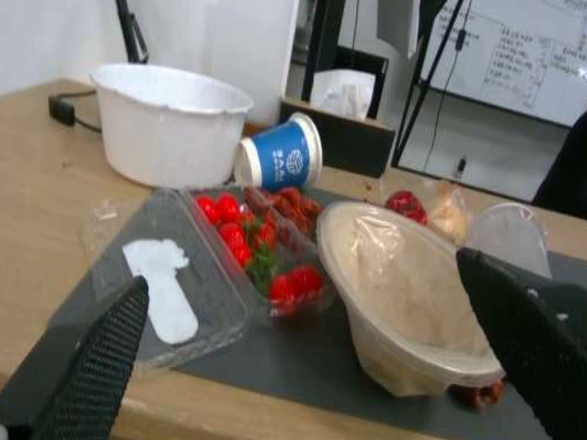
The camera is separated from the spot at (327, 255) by 284 mm.
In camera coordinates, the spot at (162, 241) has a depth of 365 mm.
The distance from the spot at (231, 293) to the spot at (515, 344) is 238 mm.
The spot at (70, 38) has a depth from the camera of 779 mm.
